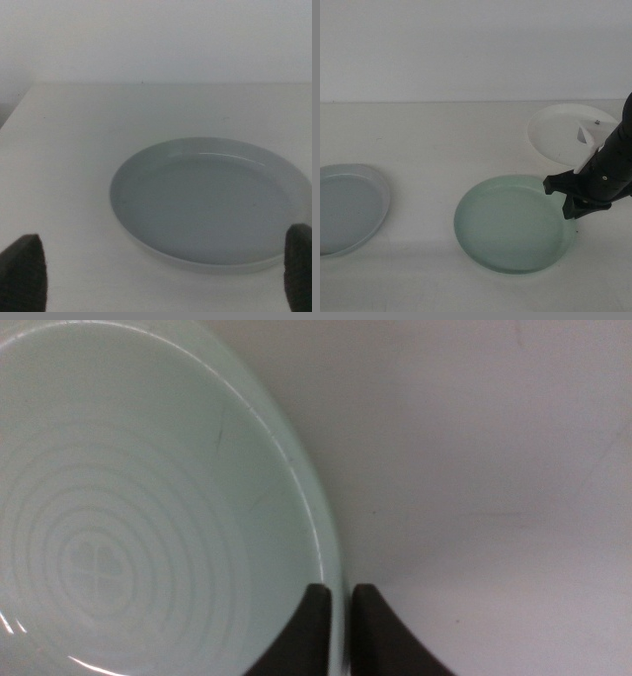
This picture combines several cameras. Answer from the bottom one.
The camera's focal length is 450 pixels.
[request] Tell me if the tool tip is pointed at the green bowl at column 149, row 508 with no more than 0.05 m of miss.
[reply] no
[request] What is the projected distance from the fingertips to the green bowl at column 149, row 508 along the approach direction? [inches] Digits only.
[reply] 1.6
